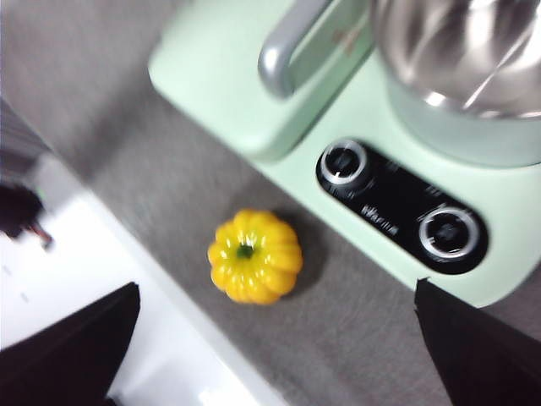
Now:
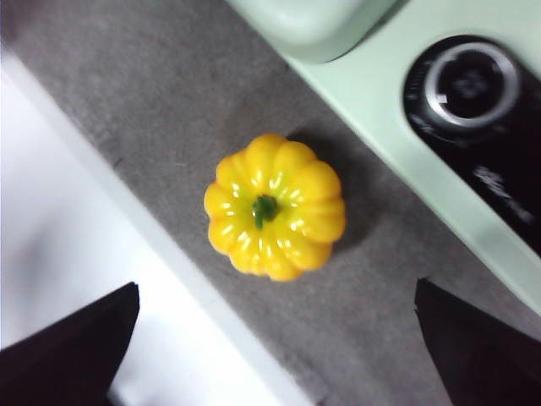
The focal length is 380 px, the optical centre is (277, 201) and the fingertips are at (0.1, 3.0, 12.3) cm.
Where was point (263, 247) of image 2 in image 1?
[246, 279]
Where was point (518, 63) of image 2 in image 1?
[366, 147]
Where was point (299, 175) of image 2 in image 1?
[266, 229]
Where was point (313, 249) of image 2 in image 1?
[279, 275]
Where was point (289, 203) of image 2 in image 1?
[260, 245]
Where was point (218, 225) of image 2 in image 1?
[217, 267]
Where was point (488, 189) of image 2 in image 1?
[371, 219]
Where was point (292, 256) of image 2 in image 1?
[265, 282]
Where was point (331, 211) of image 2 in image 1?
[289, 248]
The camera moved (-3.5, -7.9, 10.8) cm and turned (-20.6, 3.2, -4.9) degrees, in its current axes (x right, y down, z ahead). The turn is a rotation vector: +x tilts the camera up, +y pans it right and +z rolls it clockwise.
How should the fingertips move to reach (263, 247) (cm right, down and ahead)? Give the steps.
Same point in image 1: (246, 279)
Lens distortion: small
Without the rotation = (246, 279) rotated by (20.6, -3.2, 4.9) degrees = (224, 137)
Shift in y = 137 - 247 = -110 px
Pixels from centre = 137 - 201 = -64 px
Depth = (focal length * move down - pixels from centre * move ahead) / shift = (380 * (-7.9) - (-64) * 10.8) / (-110) = (-3002 - (-691.2)) / (-110) = -2310.8 / (-110) = 21.0 cm
Right of the camera = (x - centre x) * depth / focal length = (263 - 277) * 21.0 / 380 = -0.8 cm
Down from the camera = (y - centre y) * depth / focal length = (247 - 201) * 21.0 / 380 = 2.5 cm
From the fingertips = (right, down, depth) - fingertips = (-0.8, 2.5, 21.0) - (0.1, 3.0, 12.3) = (-0.9, -0.5, 8.7) cm
Would closing now pinch that exact spot? no
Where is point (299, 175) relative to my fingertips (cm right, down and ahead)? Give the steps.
Same point in image 1: (266, 229)
Lens distortion: small
Without the rotation = (266, 229) rotated by (20.6, -3.2, 4.9) degrees = (247, 87)
Shift in y = 87 - 175 = -88 px
Pixels from centre = 87 - 201 = -114 px
Depth = (focal length * move down - pixels from centre * move ahead) / shift = (380 * (-7.9) - (-114) * 10.8) / (-88) = (-3002 - (-1231.2)) / (-88) = -1770.8 / (-88) = 20.1 cm
Right of the camera = (x - centre x) * depth / focal length = (299 - 277) * 20.1 / 380 = 1.2 cm
Down from the camera = (y - centre y) * depth / focal length = (175 - 201) * 20.1 / 380 = -1.4 cm
From the fingertips = (right, down, depth) - fingertips = (1.2, -1.4, 20.1) - (0.1, 3.0, 12.3) = (1.1, -4.4, 7.8) cm
Would closing now pinch that exact spot? no
